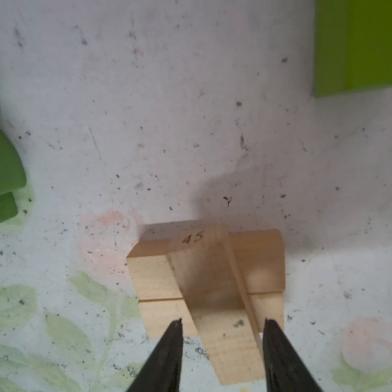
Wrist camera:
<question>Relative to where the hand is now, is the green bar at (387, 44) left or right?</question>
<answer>To reach the green bar at (387, 44), the hand has to go right.</answer>
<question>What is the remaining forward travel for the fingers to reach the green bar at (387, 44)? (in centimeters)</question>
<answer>Counting only the direction the gripper points, the green bar at (387, 44) is ahead of the jaw tips by 0.9 centimeters.</answer>
